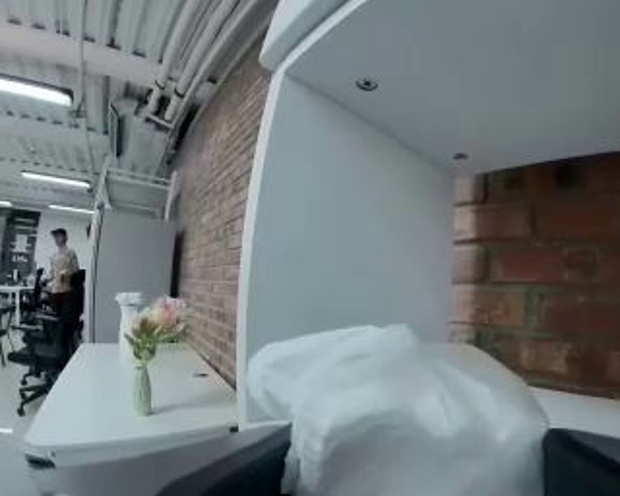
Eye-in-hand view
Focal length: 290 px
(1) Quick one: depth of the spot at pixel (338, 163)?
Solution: I'd estimate 8.5 inches.
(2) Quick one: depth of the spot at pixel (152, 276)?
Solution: I'd estimate 78.4 inches.
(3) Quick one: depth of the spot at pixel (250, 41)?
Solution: I'd estimate 68.0 inches.
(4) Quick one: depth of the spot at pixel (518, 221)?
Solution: I'd estimate 12.0 inches.
